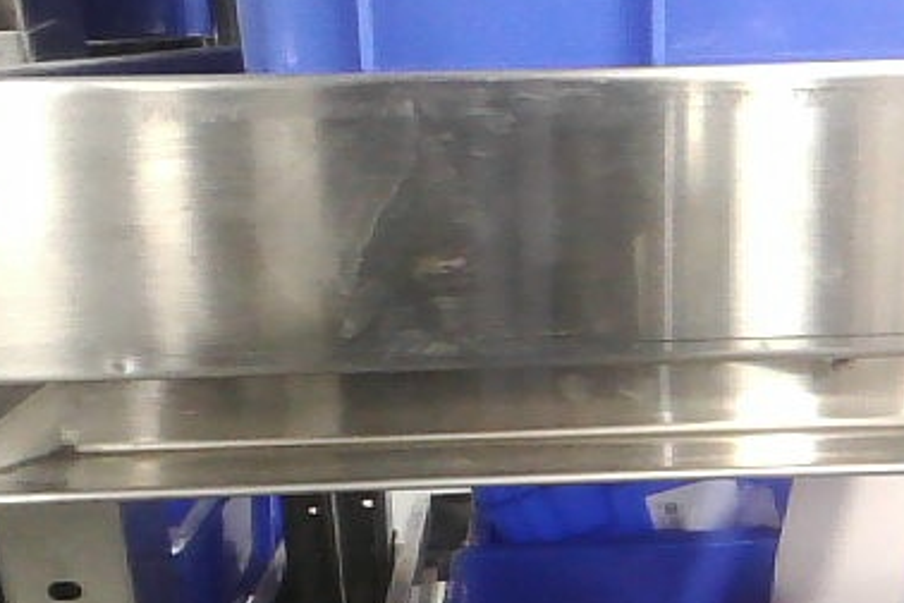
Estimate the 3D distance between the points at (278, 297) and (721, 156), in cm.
10.7
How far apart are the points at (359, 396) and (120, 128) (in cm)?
9.0
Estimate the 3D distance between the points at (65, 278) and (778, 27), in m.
0.17
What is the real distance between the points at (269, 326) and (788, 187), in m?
0.12
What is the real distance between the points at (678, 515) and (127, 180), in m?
0.72
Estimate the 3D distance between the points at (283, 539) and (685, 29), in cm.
106.3
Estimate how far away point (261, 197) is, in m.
0.27
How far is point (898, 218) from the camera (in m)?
0.27
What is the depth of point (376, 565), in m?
1.26
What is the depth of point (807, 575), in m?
0.87
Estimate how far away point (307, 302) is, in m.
0.27
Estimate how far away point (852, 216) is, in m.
0.27
